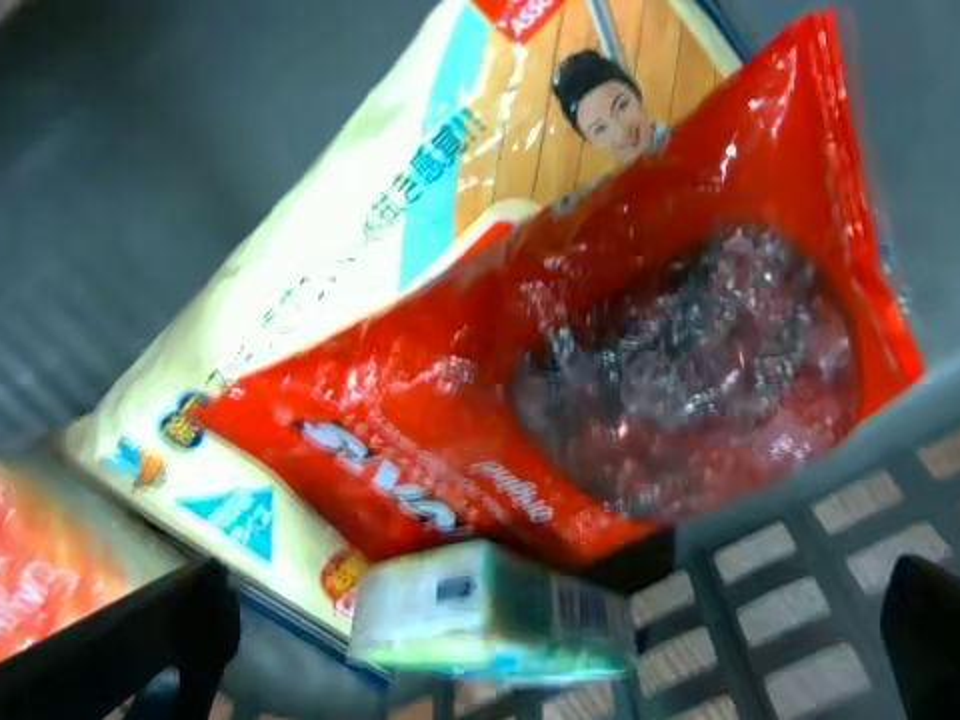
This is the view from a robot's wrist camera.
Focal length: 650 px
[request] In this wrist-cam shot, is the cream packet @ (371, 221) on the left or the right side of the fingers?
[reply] Left, that's it.
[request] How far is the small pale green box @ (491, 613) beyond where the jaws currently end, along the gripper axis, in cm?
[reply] That'd be 4.4 cm.
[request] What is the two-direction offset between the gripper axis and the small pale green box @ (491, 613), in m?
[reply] It's 0.017 m to the left and 0.052 m down.
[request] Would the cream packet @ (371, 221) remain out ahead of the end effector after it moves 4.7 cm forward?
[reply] yep
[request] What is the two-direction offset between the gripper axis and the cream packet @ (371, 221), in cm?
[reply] In the tool frame, pointing the fingers straight at the cream packet @ (371, 221) calls for a shift of 4.4 cm to the left and 3.5 cm up.
